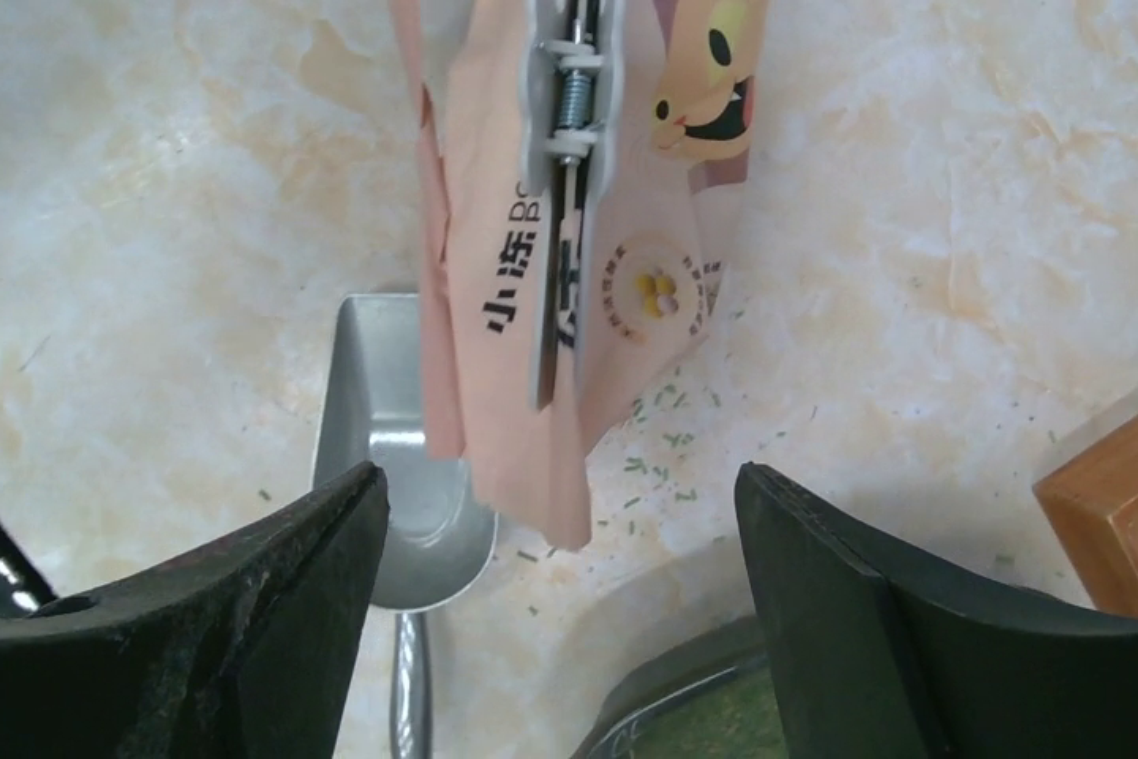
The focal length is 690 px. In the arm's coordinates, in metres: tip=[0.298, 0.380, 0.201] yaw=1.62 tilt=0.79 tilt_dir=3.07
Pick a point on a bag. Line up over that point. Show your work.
Bag: at (489, 275)
Where the gripper would land: (528, 395)
Error right in the image ≈ -0.018 m
Error up in the image ≈ 0.049 m
Image right, in the arm's axes = (cos(yaw), sin(yaw)) = (cos(1.62), sin(1.62)) = (-0.049, 0.999)
Image up, in the arm's axes = (-sin(yaw), cos(yaw)) = (-0.999, -0.049)
Move = error right · image right + error up · image up = -0.018 · (-0.049, 0.999) + 0.049 · (-0.999, -0.049) = (-0.048, -0.020) m
New position = tip + move = (0.298, 0.380) + (-0.048, -0.020) = (0.250, 0.360) m
Distance to move = √((-0.048)² + (-0.020)²) = 0.052 m
Lined up before moving (within 0.02 m)? 0.052 ≥ 0.02, so no
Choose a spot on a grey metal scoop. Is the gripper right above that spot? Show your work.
Grey metal scoop: at (443, 525)
Where the gripper would land: (528, 395)
Error right in the image ≈ -0.041 m
Error up in the image ≈ -0.064 m
Image right, in the arm's axes = (cos(yaw), sin(yaw)) = (cos(1.62), sin(1.62)) = (-0.049, 0.999)
Image up, in the arm's axes = (-sin(yaw), cos(yaw)) = (-0.999, -0.049)
Move = error right · image right + error up · image up = -0.041 · (-0.049, 0.999) + (-0.064) · (-0.999, -0.049) = (0.066, -0.038) m
New position = tip + move = (0.298, 0.380) + (0.066, -0.038) = (0.364, 0.342) m
Distance to move = √(0.066² + (-0.038)²) = 0.076 m
Lined up (within 0.02 m)? 0.076 ≥ 0.02, so no
